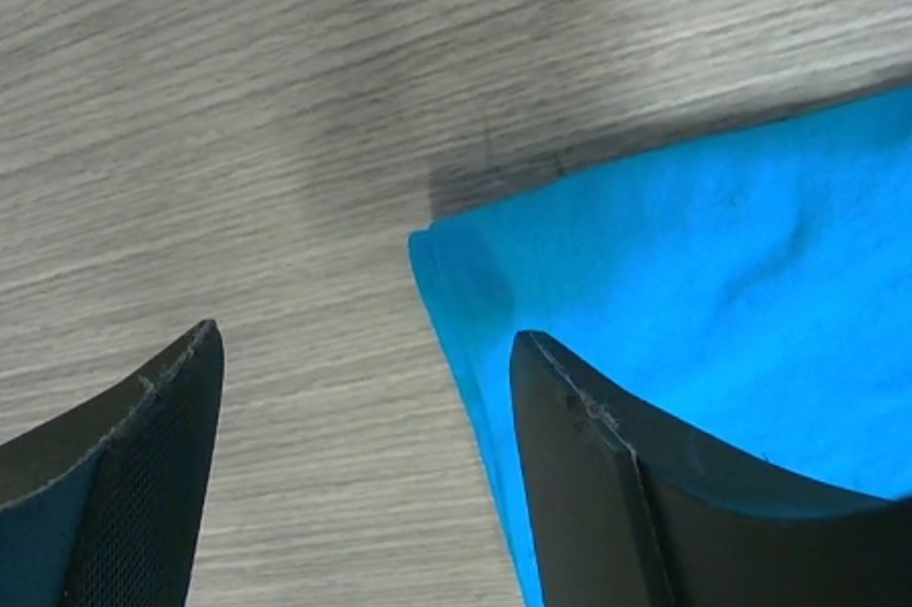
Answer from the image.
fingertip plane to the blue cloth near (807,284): 16 mm
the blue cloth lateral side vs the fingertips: right
